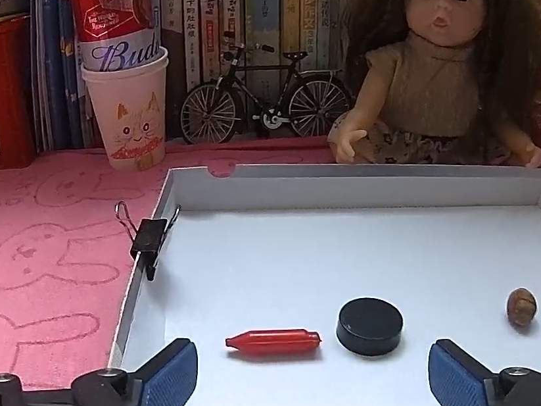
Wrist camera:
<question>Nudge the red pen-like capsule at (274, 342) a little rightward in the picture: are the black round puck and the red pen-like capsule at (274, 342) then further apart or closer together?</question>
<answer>closer together</answer>
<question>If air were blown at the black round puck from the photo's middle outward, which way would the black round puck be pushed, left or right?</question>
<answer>right</answer>
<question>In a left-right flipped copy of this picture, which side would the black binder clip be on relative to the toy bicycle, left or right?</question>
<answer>right</answer>
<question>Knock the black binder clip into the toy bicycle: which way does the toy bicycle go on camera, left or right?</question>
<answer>right</answer>
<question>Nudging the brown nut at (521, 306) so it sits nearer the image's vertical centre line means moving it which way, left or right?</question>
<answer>left</answer>
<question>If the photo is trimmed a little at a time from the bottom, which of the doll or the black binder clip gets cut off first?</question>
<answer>the black binder clip</answer>
